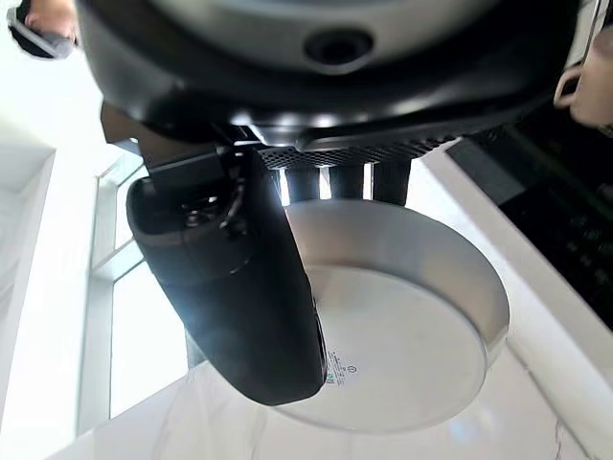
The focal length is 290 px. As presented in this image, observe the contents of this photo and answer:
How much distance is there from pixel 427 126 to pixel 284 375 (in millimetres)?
68

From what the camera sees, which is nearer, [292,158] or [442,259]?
[292,158]

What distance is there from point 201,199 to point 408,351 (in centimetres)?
13.7

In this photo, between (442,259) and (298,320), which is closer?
(298,320)

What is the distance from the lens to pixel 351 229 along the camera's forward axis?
0.131 metres

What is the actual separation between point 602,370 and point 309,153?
0.456 m

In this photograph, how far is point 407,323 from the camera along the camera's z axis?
139 mm

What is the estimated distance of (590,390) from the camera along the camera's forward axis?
1.398ft

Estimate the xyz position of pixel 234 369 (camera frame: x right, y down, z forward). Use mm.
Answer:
(-18, 33, 76)

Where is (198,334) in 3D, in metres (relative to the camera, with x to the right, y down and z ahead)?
(-0.025, 0.022, 0.068)

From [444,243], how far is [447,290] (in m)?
0.022

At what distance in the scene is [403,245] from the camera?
130 millimetres

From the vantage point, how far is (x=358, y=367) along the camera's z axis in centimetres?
16.8

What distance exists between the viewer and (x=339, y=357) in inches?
6.50

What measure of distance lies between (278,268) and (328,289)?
7.4 cm

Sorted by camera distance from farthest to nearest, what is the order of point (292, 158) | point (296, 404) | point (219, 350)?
point (296, 404) > point (292, 158) > point (219, 350)

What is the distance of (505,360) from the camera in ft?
2.561

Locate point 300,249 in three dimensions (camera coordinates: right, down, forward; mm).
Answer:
(-2, 4, 131)

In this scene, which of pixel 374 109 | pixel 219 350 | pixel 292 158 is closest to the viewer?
pixel 374 109

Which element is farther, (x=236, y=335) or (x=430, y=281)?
(x=430, y=281)

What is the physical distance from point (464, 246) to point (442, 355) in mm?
57

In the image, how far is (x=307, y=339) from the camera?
0.256 feet

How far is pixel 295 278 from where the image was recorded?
2.73 inches
